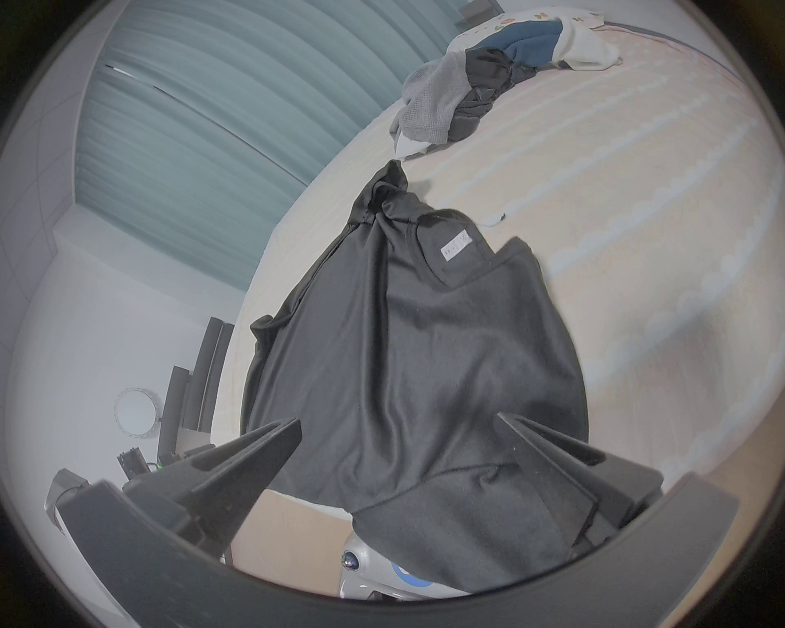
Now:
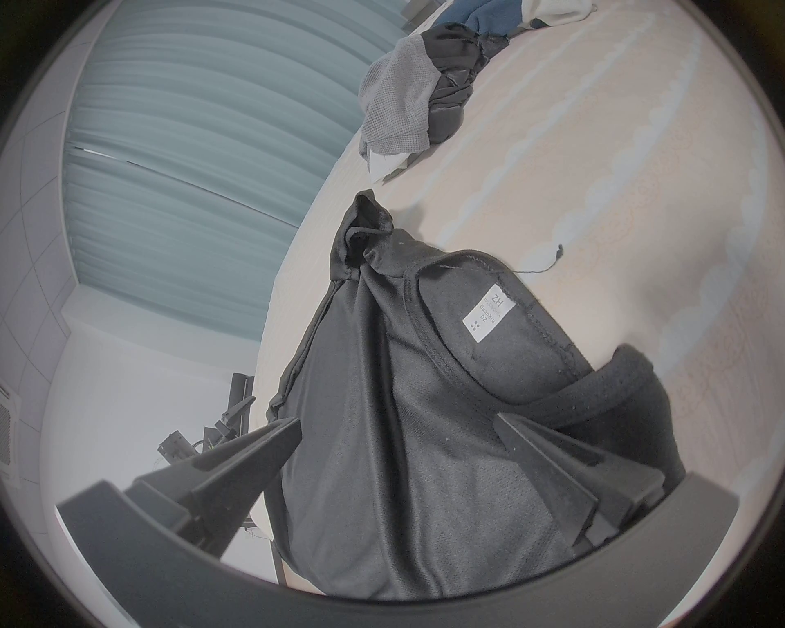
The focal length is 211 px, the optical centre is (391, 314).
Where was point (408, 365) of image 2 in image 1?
[401, 276]
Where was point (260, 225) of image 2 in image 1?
[270, 175]
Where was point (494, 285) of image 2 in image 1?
[463, 230]
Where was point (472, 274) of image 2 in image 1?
[452, 224]
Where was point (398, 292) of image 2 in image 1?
[402, 232]
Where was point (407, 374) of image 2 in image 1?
[398, 281]
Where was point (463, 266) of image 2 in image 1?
[448, 220]
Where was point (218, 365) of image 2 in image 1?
[198, 306]
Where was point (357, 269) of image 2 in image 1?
[373, 215]
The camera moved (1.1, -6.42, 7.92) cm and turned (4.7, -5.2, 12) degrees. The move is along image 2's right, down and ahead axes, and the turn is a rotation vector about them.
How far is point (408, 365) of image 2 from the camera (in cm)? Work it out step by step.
In image 1: (401, 276)
Lens distortion: small
Without the rotation = (401, 276) rotated by (-4.7, 5.2, -12) degrees = (414, 290)
Shift in y = 290 - 365 = -75 px
Pixels from centre = 290 - 314 = -24 px
Depth = (focal length * move down - pixels from centre * move ahead) / shift = (211 * (-6.42) - (-24) * 7.92) / (-75) = (-1354.62 - (-190.08)) / (-75) = -1164.54 / (-75) = 15.5 cm
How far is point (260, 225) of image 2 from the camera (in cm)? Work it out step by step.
In image 1: (270, 175)
Lens distortion: too large to triangulate
Estimated depth: about 136.9 cm
